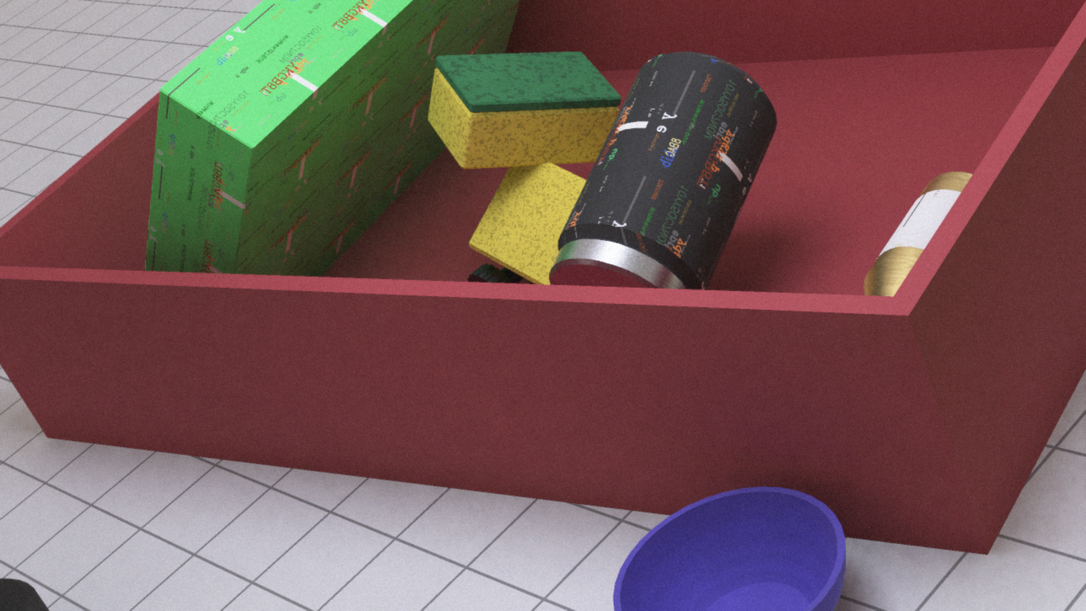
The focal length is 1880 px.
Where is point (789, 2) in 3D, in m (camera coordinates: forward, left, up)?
(1.128, -0.148, 0.181)

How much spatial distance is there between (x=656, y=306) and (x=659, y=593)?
11.8 centimetres

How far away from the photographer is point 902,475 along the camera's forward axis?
0.742m

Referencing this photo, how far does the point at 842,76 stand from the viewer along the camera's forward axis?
3.654 ft

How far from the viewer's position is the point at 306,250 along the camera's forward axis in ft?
3.599

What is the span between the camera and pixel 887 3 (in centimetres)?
109.1

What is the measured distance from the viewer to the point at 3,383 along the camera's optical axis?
3.933 ft

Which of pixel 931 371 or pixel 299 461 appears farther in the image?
pixel 299 461

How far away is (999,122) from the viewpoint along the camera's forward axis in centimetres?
100.5

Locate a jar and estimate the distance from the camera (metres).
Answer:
(668, 177), 0.876 metres

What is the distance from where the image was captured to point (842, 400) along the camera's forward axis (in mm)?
733

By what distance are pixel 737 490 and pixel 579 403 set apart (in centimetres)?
8.6

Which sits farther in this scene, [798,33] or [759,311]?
[798,33]

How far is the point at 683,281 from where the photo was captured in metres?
0.873

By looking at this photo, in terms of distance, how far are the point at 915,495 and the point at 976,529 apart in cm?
2.7

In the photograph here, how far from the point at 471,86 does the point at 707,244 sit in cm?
16.9

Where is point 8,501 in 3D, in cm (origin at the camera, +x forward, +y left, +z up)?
(107.1, 30.4, -11.2)

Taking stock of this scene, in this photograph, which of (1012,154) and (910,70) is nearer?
(1012,154)
